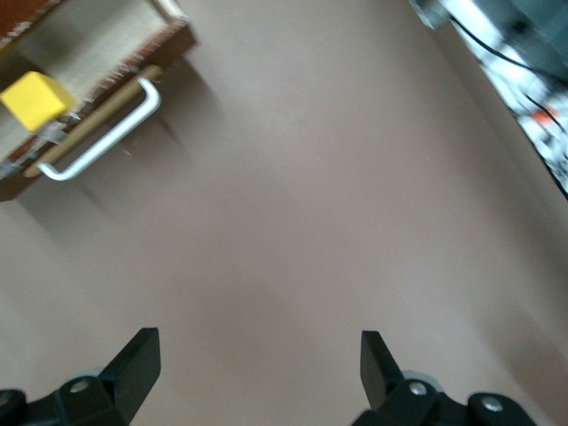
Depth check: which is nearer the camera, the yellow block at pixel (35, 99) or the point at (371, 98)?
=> the yellow block at pixel (35, 99)
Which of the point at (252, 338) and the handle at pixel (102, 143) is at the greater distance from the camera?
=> the point at (252, 338)
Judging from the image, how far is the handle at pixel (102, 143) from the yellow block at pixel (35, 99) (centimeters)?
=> 7.9 cm
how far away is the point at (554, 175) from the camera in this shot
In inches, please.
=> 22.2 in
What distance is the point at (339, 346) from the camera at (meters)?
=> 0.624 m
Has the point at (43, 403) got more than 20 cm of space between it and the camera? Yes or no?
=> no
